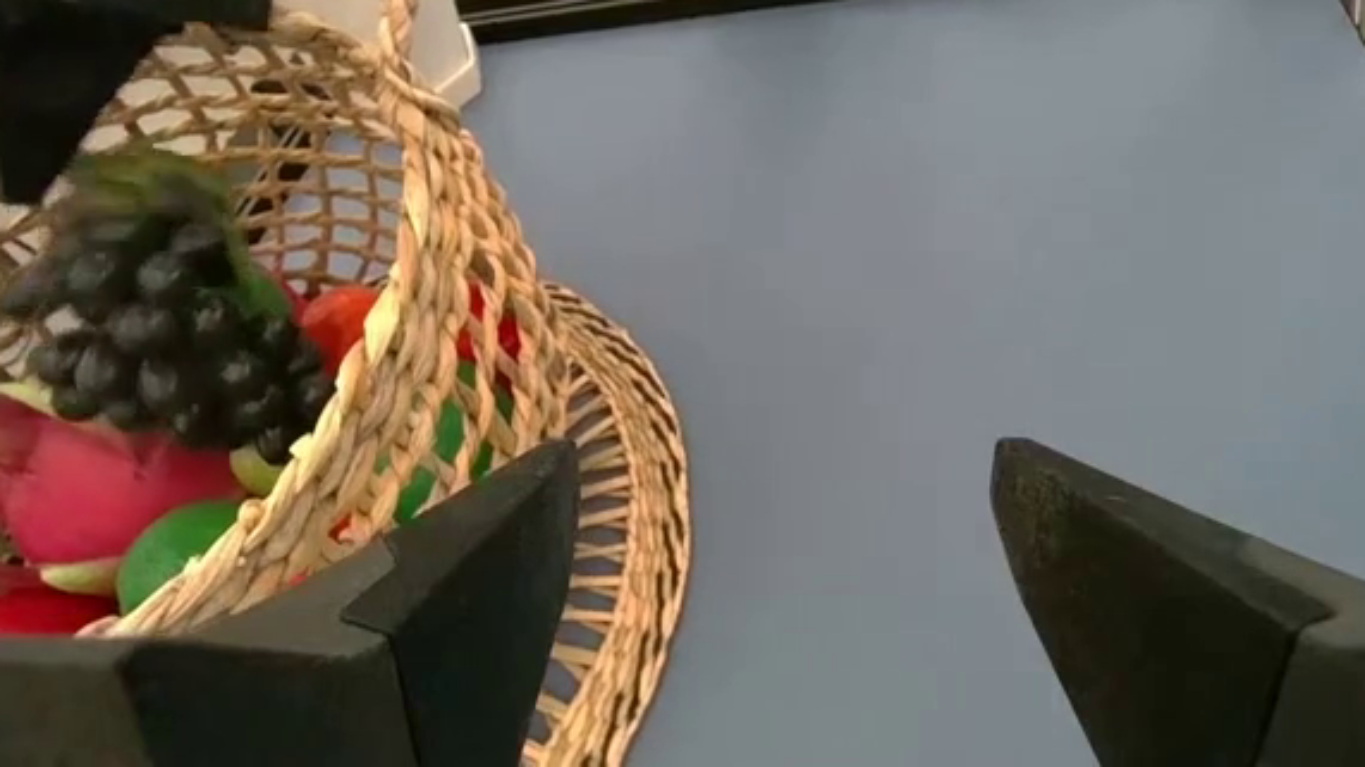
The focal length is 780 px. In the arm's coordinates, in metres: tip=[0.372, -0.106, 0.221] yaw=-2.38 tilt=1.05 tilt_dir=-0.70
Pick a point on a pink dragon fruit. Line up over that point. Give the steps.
Pink dragon fruit: at (75, 493)
Where the gripper would land: below the image
Gap right in the image ≈ -0.286 m
Gap up in the image ≈ 0.088 m
Image right, in the arm's axes = (cos(yaw), sin(yaw)) = (cos(-2.38), sin(-2.38)) = (-0.724, -0.690)
Image up, in the arm's axes = (-sin(yaw), cos(yaw)) = (0.690, -0.724)
Move = gap right × image right + gap up × image up = -0.286 × (-0.724, -0.690) + 0.088 × (0.690, -0.724) = (0.268, 0.134) m
Goal = tip + move = (0.372, -0.106) + (0.268, 0.134) = (0.640, 0.028) m
Distance to move = √(0.268² + 0.134²) = 0.300 m
Lined up before the move (within 0.02 m)? 0.300 ≥ 0.02, so no
